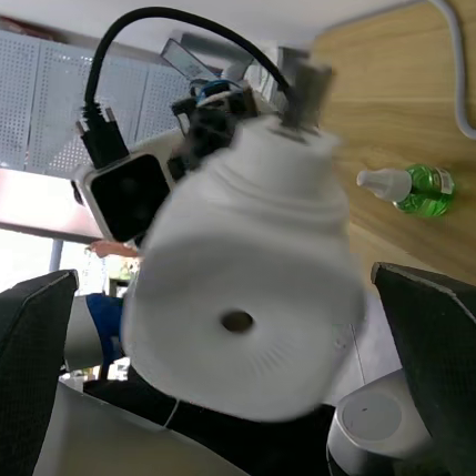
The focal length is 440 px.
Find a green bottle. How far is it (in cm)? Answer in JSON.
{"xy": [419, 190], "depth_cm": 36.9}
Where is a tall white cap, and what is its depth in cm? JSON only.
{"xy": [391, 184], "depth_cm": 36.3}
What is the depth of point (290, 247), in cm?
9.2
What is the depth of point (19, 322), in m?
0.07
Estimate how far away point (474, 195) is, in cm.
35.7
